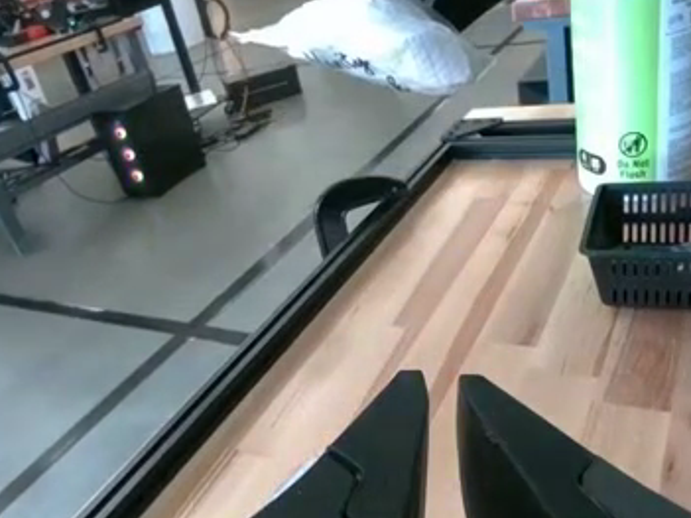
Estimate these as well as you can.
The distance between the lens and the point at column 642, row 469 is 0.32 m.
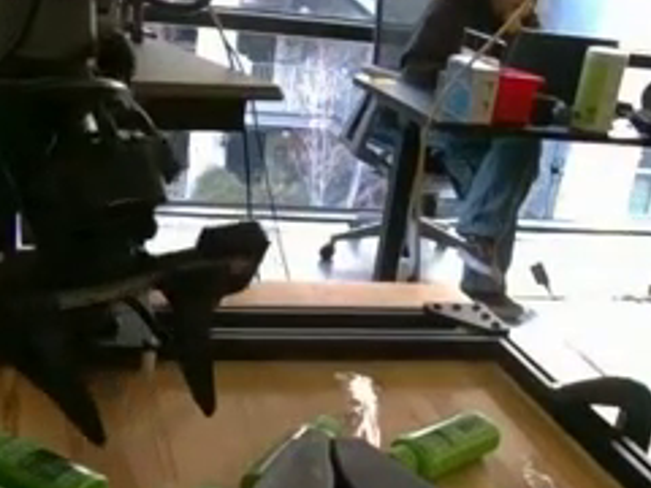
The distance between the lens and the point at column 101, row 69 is 0.48 m.
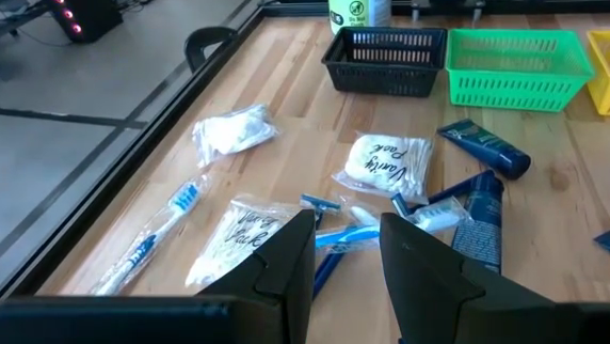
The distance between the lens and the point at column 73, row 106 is 2.49 m.
